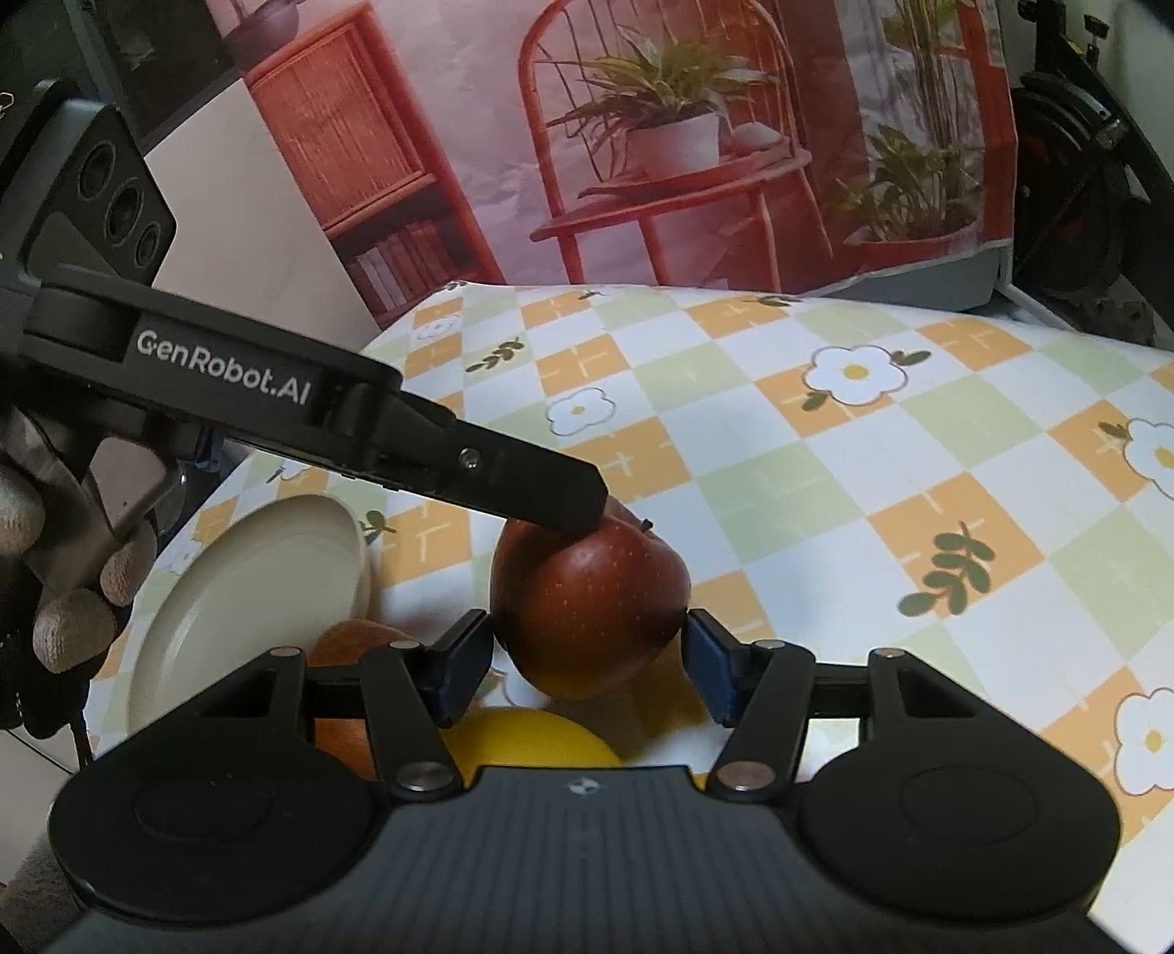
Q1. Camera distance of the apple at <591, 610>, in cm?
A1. 12.2 centimeters

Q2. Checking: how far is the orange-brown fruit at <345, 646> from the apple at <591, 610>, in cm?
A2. 8.8 centimeters

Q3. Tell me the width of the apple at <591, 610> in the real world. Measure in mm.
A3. 51 millimeters

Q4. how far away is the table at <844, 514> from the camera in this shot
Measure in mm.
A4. 202 millimeters

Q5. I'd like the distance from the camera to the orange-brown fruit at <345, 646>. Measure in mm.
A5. 157 millimeters

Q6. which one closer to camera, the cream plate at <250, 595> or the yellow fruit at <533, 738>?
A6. the yellow fruit

